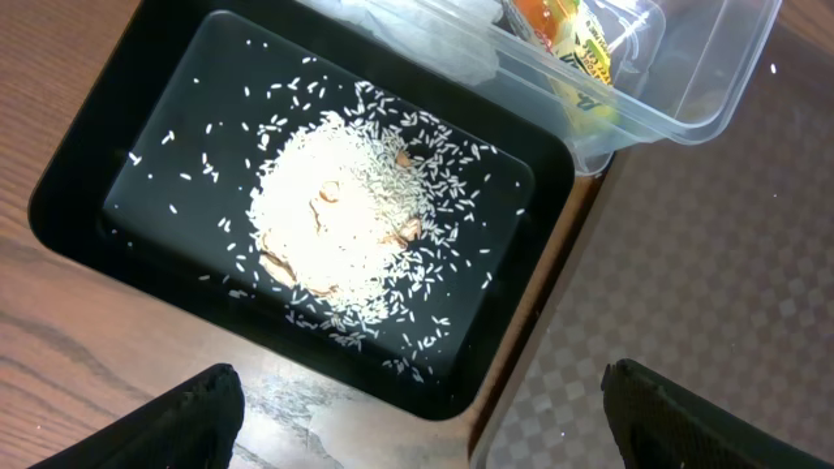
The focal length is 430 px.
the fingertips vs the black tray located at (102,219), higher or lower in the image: Lower.
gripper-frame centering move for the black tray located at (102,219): 201 millimetres left; 36 millimetres down.
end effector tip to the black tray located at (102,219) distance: 267 millimetres.
